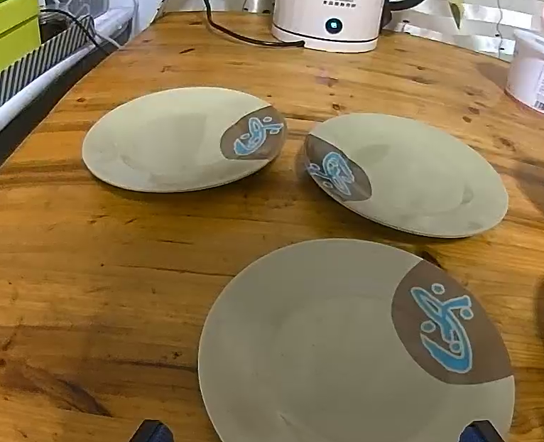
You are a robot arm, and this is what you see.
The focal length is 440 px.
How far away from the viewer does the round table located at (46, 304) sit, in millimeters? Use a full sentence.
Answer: The round table located at (46, 304) has a depth from the camera of 216 millimeters.
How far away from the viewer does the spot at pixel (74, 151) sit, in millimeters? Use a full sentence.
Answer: The spot at pixel (74, 151) has a depth from the camera of 329 millimeters.
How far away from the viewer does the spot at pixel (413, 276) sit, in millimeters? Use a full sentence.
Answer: The spot at pixel (413, 276) has a depth from the camera of 229 millimeters.
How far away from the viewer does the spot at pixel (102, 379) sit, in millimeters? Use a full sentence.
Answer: The spot at pixel (102, 379) has a depth from the camera of 185 millimeters.
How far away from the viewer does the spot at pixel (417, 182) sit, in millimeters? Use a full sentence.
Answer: The spot at pixel (417, 182) has a depth from the camera of 304 millimeters.
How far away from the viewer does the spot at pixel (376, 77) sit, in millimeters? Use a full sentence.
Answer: The spot at pixel (376, 77) has a depth from the camera of 475 millimeters.
